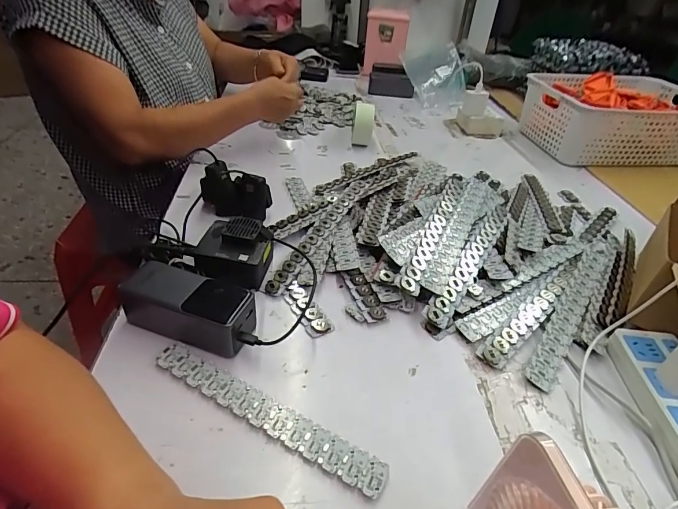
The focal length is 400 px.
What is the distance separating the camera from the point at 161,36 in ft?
2.541

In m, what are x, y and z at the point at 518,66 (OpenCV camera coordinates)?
(0.540, -0.568, 1.207)

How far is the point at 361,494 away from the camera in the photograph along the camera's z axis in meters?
0.308

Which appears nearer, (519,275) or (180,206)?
(519,275)

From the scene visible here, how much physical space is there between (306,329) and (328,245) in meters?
0.133

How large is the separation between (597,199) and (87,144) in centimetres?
90.0

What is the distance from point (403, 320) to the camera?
0.457 metres

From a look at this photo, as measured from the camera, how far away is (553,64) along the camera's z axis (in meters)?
1.048

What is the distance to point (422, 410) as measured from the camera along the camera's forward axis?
14.65 inches

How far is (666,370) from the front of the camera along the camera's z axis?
383mm

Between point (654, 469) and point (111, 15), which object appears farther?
point (111, 15)

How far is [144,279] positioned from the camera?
1.327 ft

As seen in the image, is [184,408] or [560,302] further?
[560,302]

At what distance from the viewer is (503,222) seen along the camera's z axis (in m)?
0.568

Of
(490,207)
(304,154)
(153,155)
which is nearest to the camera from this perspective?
(490,207)

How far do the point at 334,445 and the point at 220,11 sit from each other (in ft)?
5.679

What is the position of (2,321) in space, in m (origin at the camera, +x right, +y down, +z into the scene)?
(-0.242, 0.048, 0.288)

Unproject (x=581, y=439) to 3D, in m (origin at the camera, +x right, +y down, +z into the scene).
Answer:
(0.219, 0.167, 0.361)

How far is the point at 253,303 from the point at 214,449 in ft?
0.440

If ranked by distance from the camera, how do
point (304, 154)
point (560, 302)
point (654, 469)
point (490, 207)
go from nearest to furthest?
point (654, 469)
point (560, 302)
point (490, 207)
point (304, 154)

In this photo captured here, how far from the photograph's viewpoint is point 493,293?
1.593 ft

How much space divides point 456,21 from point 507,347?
1208mm

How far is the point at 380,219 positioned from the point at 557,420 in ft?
1.043
